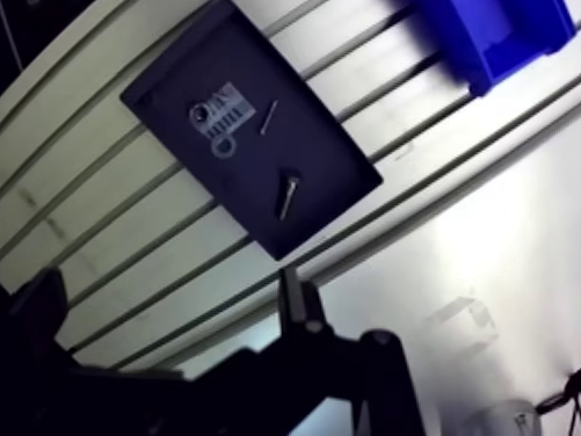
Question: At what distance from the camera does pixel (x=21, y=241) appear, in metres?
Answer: Maybe 0.429 metres.

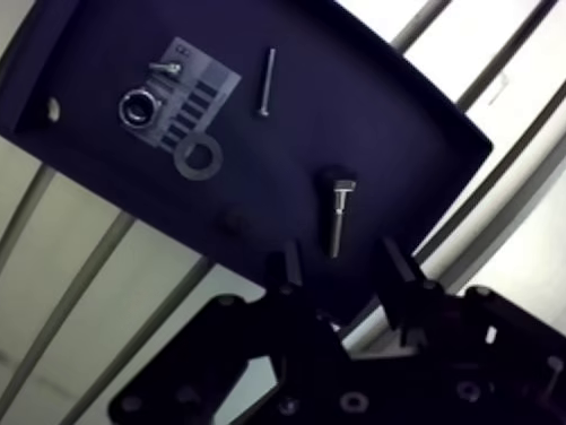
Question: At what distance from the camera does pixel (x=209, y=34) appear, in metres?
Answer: Maybe 0.183 metres.

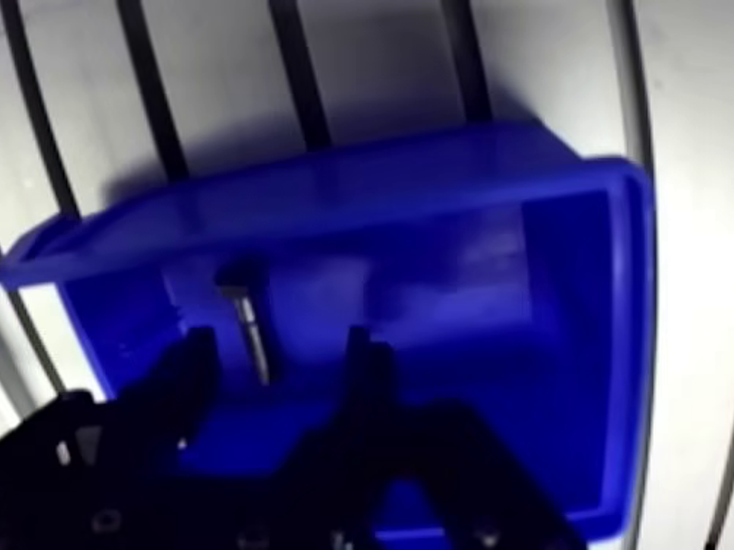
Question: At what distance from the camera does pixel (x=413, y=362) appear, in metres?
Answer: Maybe 0.201 metres.

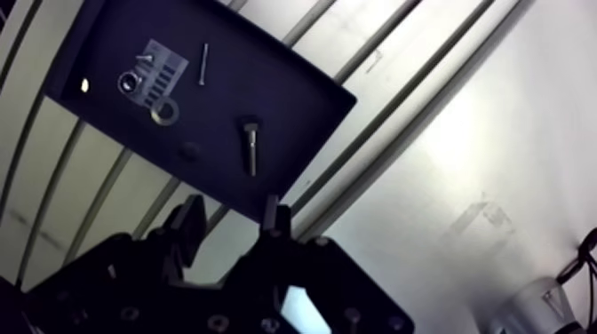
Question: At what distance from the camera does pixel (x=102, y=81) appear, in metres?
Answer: Maybe 0.233 metres.

